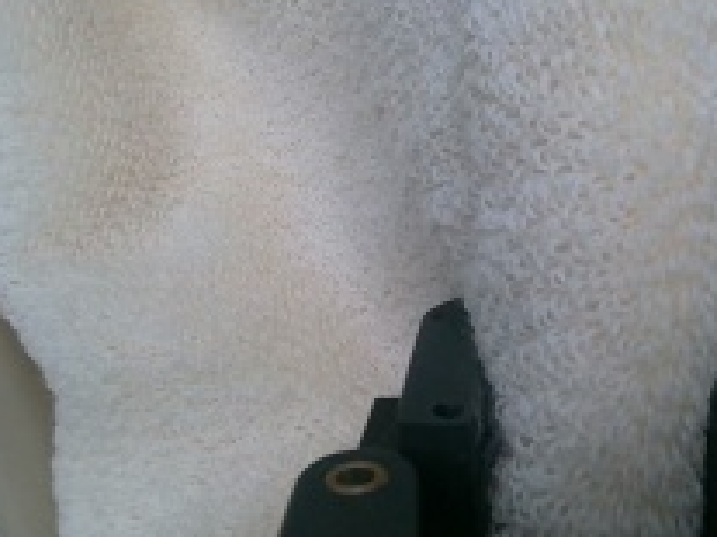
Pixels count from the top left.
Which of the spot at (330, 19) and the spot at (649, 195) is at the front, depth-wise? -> spot at (649, 195)
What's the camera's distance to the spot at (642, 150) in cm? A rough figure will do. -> 7
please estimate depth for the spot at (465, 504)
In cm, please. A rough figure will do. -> 7
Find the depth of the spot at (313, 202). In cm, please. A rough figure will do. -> 12
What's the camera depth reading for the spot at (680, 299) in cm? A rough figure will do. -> 7
